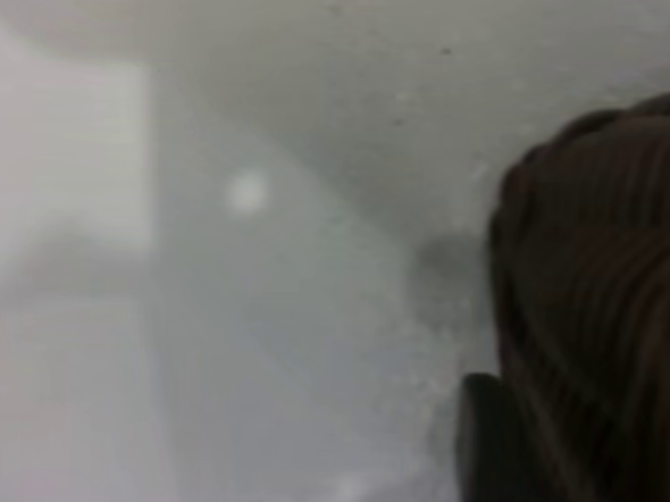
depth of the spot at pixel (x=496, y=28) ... 6 in
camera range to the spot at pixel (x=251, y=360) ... 6 in
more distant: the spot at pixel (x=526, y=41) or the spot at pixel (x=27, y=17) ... The spot at pixel (x=526, y=41)
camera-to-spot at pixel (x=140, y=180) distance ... 6 in
